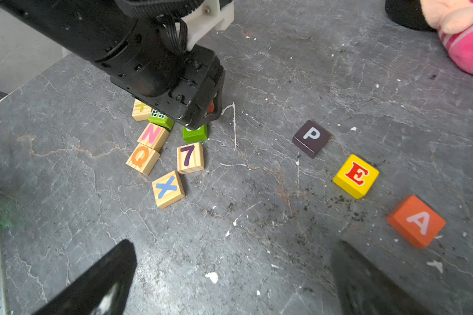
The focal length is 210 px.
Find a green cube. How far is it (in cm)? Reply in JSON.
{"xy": [189, 137], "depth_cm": 26.2}
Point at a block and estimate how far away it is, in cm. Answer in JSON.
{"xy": [413, 219], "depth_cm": 18.2}
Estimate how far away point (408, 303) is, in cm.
5.9
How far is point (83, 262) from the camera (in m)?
0.23
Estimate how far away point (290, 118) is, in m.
0.27
